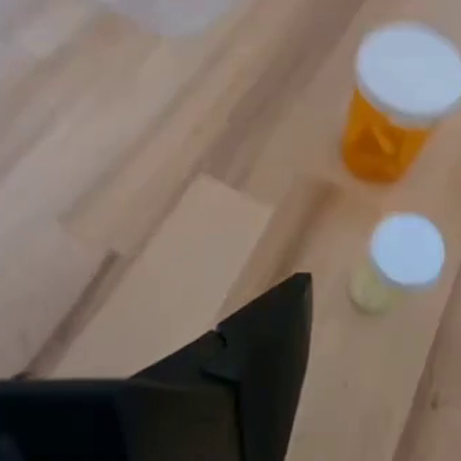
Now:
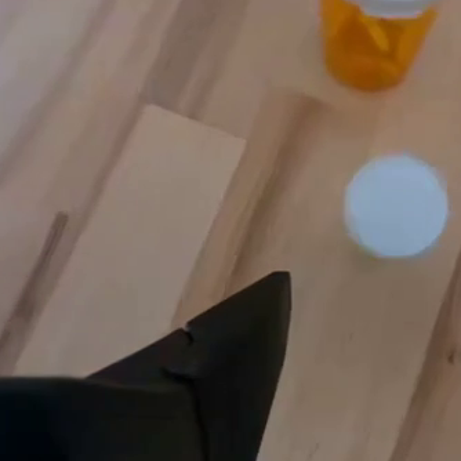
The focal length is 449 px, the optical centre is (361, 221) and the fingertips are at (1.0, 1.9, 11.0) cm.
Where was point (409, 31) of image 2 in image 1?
[409, 142]
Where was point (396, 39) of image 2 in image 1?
[400, 147]
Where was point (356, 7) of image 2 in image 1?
[380, 115]
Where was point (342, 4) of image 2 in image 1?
[369, 113]
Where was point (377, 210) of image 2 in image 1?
[394, 251]
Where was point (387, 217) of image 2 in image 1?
[401, 256]
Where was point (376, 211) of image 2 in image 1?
[393, 252]
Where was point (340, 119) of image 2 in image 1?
[350, 203]
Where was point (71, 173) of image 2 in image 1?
[127, 220]
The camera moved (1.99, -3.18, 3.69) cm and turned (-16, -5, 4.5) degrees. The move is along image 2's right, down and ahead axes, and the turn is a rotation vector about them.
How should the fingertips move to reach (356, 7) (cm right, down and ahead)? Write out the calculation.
Same point in image 1: (380, 115)
Lens distortion: small
Corrected for the turn = (380, 115) rotated by (16, 5, -4.5) degrees = (409, -35)
Disparity in x = 409 − 356 = 53 px
Pixels from centre = 409 − 361 = 48 px
Depth = (focal length × move right − pixels from centre × move ahead) ÷ disparity = (449 × 1.99 − 48 × 3.69) ÷ 53 = (893.51 − 177.12) ÷ 53 = 716.39 ÷ 53 = 13.5 cm
Right of the camera = (x − centre x) × depth ÷ focal length = (356 − 361) × 13.5 ÷ 449 = -0.2 cm
Down from the camera = (y − centre y) × depth ÷ focal length = (7 − 221) × 13.5 ÷ 449 = -6.4 cm
Offset = (right, down, depth) − fingertips = (-0.2, -6.4, 13.5) − (1.0, 1.9, 11.0) = (-1.2, -8.3, 2.5) cm
Between the fingers? no
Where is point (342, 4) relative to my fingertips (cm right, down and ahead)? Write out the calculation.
Same point in image 1: (369, 113)
Lens distortion: small
Corrected for the turn = (369, 113) rotated by (16, 5, -4.5) degrees = (397, -36)
Disparity in x = 397 − 342 = 55 px
Pixels from centre = 397 − 361 = 36 px
Depth = (focal length × move right − pixels from centre × move ahead) ÷ disparity = (449 × 1.99 − 36 × 3.69) ÷ 55 = (893.51 − 132.84) ÷ 55 = 760.67 ÷ 55 = 13.8 cm
Right of the camera = (x − centre x) × depth ÷ focal length = (342 − 361) × 13.8 ÷ 449 = -0.6 cm
Down from the camera = (y − centre y) × depth ÷ focal length = (4 − 221) × 13.8 ÷ 449 = -6.7 cm
Offset = (right, down, depth) − fingertips = (-0.6, -6.7, 13.8) − (1.0, 1.9, 11.0) = (-1.6, -8.6, 2.8) cm
Between the fingers? no
